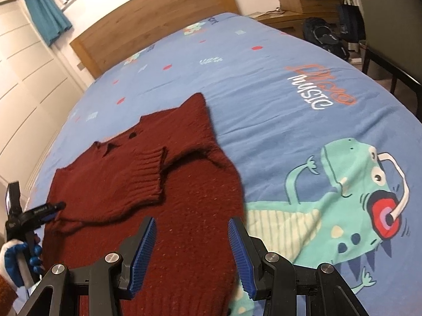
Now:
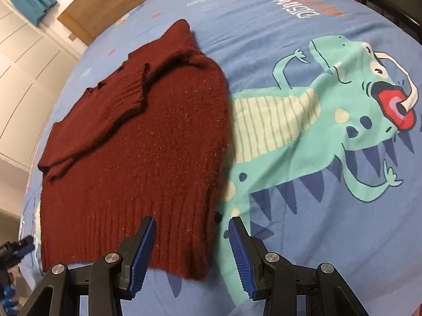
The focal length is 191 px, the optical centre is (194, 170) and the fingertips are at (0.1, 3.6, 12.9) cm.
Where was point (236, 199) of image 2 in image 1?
[244, 300]
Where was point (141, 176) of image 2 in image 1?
[160, 269]
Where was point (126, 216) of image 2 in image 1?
[145, 299]
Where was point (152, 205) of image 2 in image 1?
[172, 296]
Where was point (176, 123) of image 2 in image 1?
[194, 226]
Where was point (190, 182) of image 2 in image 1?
[207, 284]
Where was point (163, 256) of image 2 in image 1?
out of view
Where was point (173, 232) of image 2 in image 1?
out of view
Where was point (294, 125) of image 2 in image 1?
[297, 244]
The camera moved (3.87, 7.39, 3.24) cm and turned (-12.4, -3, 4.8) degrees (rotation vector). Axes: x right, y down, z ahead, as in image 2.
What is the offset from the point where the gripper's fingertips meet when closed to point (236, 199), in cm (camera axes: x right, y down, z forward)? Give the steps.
Match in image 1: (244, 300)
Lens distortion: too large to triangulate
Estimated depth: about 16.3 cm
Right of the camera = (x - centre x) * depth / focal length = (236 - 194) * 16.3 / 191 = 3.6 cm
Down from the camera = (y - centre y) * depth / focal length = (199 - 170) * 16.3 / 191 = 2.5 cm
From the fingertips = (right, down, depth) - fingertips = (3.6, 2.5, 16.3) - (0.1, 3.6, 12.9) = (3.5, -1.1, 3.4) cm
Between the fingers? no
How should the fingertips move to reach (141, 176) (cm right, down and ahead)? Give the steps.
Match in image 1: (160, 269)
Lens distortion: too large to triangulate
Estimated depth: about 21.6 cm
Right of the camera = (x - centre x) * depth / focal length = (141 - 194) * 21.6 / 191 = -6.0 cm
Down from the camera = (y - centre y) * depth / focal length = (176 - 170) * 21.6 / 191 = 0.7 cm
From the fingertips = (right, down, depth) - fingertips = (-6.0, 0.7, 21.6) - (0.1, 3.6, 12.9) = (-6.1, -2.9, 8.7) cm
Between the fingers? no
